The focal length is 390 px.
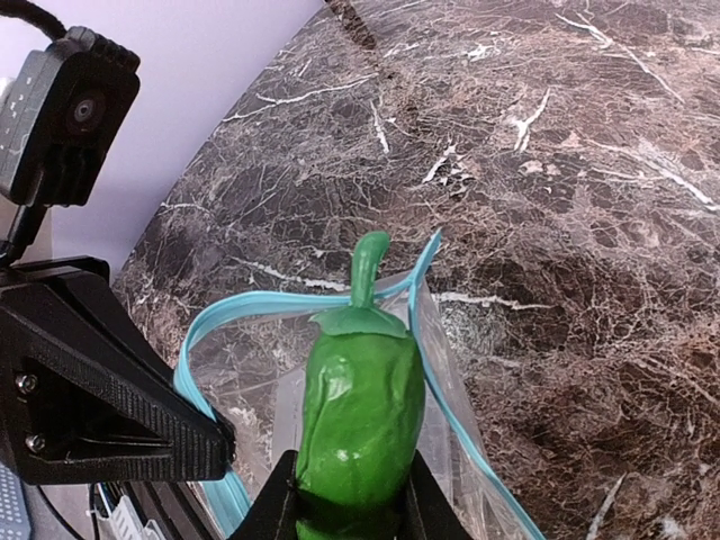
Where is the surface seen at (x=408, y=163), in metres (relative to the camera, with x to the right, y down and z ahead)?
(0.046, -0.083, 0.290)

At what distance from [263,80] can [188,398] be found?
57.2 centimetres

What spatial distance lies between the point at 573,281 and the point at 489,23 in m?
0.298

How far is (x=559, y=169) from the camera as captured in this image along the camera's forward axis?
0.713 ft

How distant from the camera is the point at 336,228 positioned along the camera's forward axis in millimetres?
299

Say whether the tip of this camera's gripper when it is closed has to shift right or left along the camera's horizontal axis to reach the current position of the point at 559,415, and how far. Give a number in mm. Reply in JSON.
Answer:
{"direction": "right", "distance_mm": 102}

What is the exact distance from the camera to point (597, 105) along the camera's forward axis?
8.65 inches

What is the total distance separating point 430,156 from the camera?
0.282 metres

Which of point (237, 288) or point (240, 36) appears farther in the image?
point (240, 36)

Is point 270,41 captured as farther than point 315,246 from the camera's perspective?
Yes

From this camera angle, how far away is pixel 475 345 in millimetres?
200

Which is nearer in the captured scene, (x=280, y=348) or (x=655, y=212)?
(x=655, y=212)

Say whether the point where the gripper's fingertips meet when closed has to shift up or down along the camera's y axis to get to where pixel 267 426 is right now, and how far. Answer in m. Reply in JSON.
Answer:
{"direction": "down", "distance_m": 0.056}

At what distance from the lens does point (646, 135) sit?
7.48 inches

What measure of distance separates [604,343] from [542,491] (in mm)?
78

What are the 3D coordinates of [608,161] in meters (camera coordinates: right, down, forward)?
(0.164, -0.069, 0.200)

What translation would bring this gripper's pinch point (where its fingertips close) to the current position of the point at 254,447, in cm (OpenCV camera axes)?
(-6.6, 7.1, 15.1)

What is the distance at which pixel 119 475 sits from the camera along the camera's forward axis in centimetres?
8.8

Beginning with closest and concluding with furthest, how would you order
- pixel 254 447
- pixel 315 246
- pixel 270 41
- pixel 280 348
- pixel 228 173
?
pixel 254 447, pixel 280 348, pixel 315 246, pixel 228 173, pixel 270 41

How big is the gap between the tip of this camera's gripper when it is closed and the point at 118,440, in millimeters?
72

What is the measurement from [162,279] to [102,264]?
29.9cm

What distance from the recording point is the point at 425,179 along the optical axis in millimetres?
274

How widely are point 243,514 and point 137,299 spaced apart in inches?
16.65

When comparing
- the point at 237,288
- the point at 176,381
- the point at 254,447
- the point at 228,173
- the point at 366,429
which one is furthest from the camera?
the point at 228,173

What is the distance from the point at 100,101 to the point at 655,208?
0.862ft

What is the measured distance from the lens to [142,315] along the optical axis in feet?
1.353

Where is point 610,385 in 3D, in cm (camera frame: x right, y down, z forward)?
(12.6, 5.5, 15.2)
